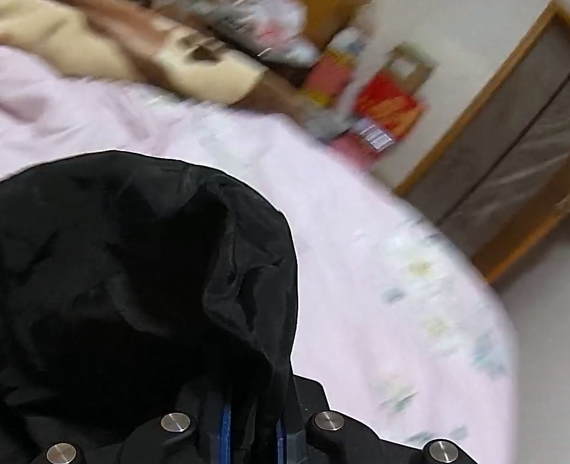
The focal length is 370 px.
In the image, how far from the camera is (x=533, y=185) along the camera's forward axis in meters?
2.181

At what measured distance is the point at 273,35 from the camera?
148.9 cm

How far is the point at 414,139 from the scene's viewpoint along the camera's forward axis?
2.210 m

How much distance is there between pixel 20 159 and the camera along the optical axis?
378mm

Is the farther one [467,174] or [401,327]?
[467,174]

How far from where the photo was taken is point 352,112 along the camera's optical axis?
7.161 feet

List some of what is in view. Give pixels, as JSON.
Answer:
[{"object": "jacket", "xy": [106, 274]}]

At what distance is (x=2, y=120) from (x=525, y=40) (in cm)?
255.2

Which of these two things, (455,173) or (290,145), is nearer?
(290,145)

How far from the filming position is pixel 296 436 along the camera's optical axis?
2.80 inches

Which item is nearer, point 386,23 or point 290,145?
point 290,145

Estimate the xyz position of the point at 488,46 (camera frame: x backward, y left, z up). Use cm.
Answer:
(-183.0, -128.7, 116.3)

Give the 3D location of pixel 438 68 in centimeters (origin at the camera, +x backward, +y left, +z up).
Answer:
(-199.4, -96.5, 101.9)

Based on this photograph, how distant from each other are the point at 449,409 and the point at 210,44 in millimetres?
858

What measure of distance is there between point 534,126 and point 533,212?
0.692 meters

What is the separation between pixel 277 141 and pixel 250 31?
3.223 feet

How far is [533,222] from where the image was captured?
1.674m

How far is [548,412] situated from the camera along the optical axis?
3.365 feet
